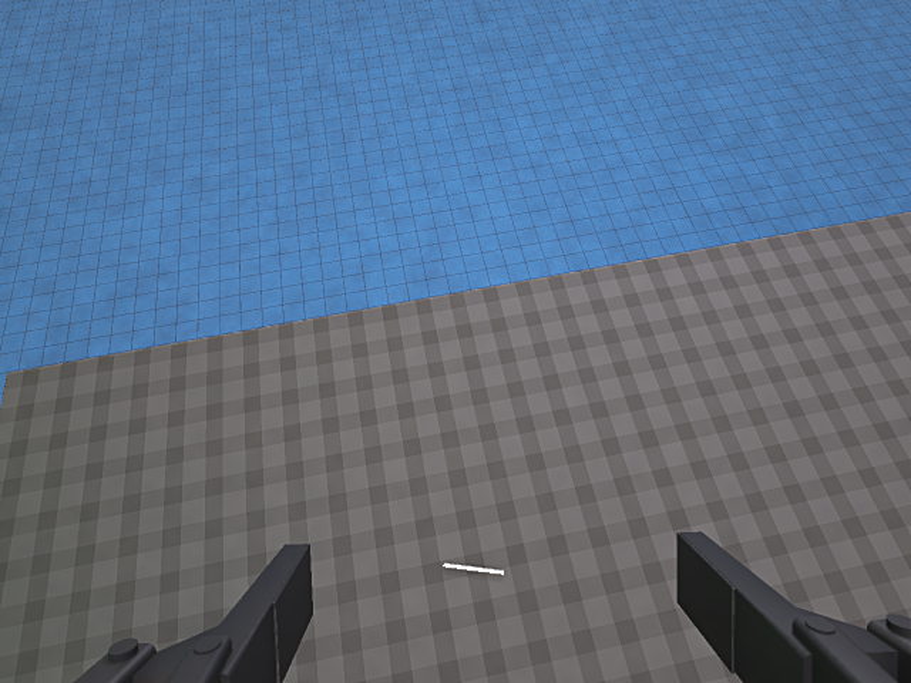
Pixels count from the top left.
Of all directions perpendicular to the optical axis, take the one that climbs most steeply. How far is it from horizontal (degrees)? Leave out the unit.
26
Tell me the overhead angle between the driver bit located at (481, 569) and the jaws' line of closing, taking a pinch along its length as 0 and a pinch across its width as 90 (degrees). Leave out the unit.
8
